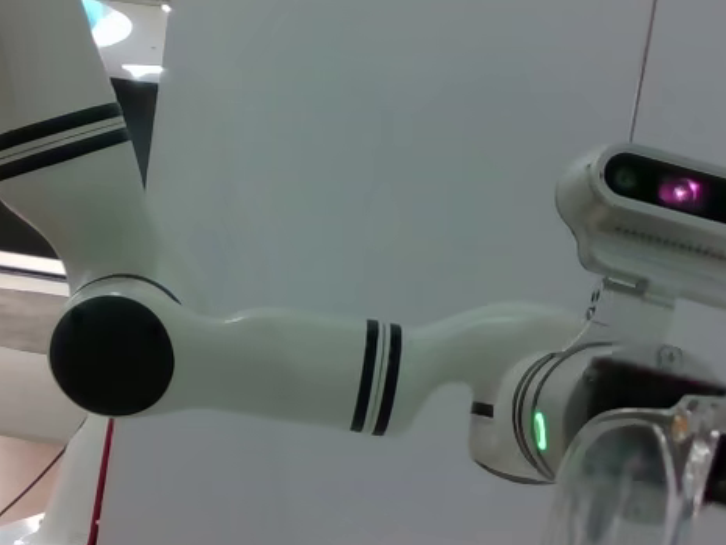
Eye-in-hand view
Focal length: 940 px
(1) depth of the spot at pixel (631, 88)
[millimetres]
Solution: About 672 mm from the camera.
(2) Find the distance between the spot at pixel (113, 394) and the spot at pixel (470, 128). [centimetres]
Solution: Around 35.9 cm, point to point.
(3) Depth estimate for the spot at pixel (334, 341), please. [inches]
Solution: Roughly 18.0 in.
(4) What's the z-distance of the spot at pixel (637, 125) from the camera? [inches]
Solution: Maybe 26.5 in.
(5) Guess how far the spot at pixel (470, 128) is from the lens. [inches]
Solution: Depth: 27.1 in.
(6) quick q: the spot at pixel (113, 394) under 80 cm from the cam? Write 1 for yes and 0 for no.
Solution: 1
